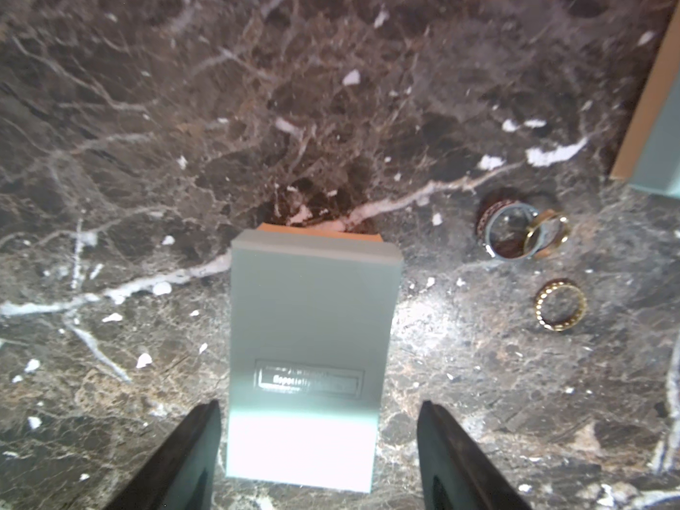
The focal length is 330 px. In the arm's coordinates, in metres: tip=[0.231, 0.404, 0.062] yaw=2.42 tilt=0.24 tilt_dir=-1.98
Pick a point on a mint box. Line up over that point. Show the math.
Mint box: pixel (313, 327)
Going straight down, the gripper lands at: (321, 395)
Offset right in the picture ≈ -0.001 m
Offset up in the picture ≈ 0.021 m
Picture right, in the arm's axes = (cos(yaw), sin(yaw)) = (cos(2.42), sin(2.42)) = (-0.751, 0.661)
Picture up, in the arm's axes = (-sin(yaw), cos(yaw)) = (-0.661, -0.751)
Move = offset right * picture right + offset up * picture up = -0.001 * (-0.751, 0.661) + 0.021 * (-0.661, -0.751) = (-0.013, -0.016) m
New position = tip + move = (0.231, 0.404) + (-0.013, -0.016) = (0.218, 0.388) m
Length of the move = sqrt((-0.013)^2 + (-0.016)^2) = 0.021 m
Lined up before the move (within 0.02 m)? 0.021 >= 0.02, so no
